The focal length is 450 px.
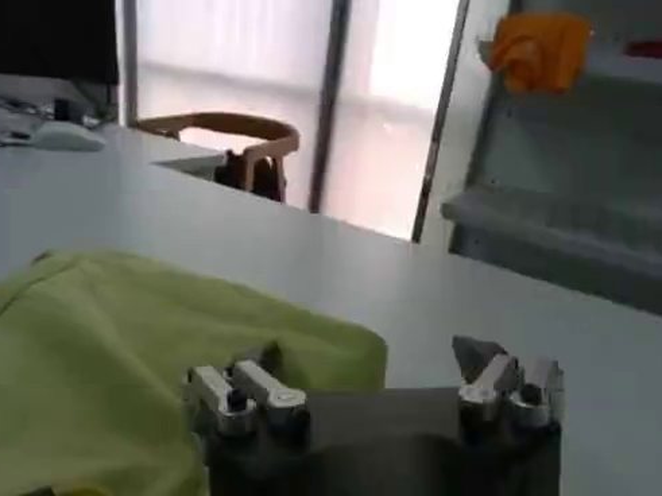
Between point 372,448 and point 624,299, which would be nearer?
point 372,448

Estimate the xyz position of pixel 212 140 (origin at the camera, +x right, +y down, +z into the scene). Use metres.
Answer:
(-0.535, -0.486, 2.076)

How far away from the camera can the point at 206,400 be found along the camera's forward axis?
0.137m

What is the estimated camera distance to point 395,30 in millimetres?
1630

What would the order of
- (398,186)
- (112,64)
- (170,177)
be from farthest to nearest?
(398,186)
(112,64)
(170,177)

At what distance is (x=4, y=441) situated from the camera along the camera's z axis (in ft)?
0.648

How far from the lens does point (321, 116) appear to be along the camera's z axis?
1.852 metres

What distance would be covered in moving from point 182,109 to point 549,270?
6.095ft

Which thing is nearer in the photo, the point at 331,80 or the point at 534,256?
the point at 534,256

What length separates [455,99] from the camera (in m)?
1.367

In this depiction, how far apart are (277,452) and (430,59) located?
5.484 feet

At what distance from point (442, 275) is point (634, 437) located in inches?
9.21

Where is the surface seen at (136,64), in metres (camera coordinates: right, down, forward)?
(-0.992, -0.943, 2.365)

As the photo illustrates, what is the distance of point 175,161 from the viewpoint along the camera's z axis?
825mm

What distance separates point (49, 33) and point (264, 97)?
3.624 ft

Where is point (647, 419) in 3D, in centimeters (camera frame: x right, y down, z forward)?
(20.7, 11.2, 27.4)

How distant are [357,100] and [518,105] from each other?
68.9 cm

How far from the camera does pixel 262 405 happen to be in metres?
0.136

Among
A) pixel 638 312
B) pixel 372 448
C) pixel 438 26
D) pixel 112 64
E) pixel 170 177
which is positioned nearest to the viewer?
pixel 372 448

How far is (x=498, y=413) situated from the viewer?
13.7 centimetres

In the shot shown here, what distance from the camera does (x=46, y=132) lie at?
30.41 inches

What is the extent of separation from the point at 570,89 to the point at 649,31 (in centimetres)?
22.0

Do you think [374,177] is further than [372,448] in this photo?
Yes
